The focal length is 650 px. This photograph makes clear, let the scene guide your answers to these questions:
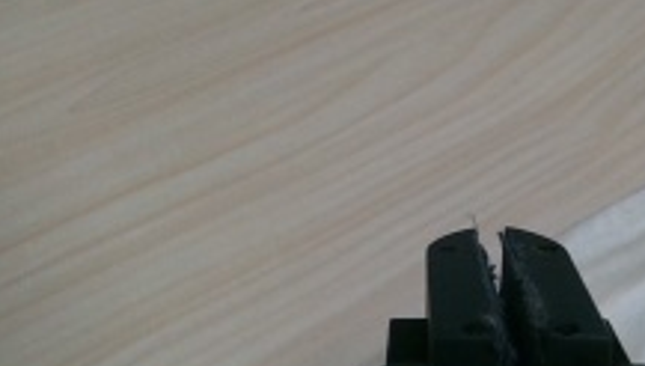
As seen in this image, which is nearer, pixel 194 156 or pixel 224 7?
pixel 194 156

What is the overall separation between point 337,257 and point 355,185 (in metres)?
0.029

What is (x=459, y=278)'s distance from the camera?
92mm

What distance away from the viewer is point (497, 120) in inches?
9.05

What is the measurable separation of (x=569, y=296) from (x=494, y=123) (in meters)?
0.155

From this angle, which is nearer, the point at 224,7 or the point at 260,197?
the point at 260,197

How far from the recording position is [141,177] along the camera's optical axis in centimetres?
22.9

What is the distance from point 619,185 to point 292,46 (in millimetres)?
139

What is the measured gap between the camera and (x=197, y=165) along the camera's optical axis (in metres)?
0.230

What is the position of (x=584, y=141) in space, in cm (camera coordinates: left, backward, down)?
(-9.2, -21.9, -1.5)

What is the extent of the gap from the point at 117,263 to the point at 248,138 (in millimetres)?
62

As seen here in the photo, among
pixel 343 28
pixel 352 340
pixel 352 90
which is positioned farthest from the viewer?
pixel 343 28

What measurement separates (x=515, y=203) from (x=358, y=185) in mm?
52

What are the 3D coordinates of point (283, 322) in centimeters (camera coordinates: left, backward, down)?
(1.1, -18.5, 4.0)

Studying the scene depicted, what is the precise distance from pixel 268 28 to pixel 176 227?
0.343 ft

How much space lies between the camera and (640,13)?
26.6 cm

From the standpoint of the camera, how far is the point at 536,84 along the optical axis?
0.790 feet

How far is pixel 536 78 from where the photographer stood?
243mm

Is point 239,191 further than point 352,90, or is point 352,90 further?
point 352,90

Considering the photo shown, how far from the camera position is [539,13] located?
0.271m

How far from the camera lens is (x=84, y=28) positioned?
289mm

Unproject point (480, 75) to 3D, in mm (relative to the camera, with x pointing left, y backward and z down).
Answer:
(-61, -247, -41)

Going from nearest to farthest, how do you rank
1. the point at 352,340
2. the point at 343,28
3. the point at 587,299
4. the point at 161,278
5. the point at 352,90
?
the point at 587,299 < the point at 352,340 < the point at 161,278 < the point at 352,90 < the point at 343,28
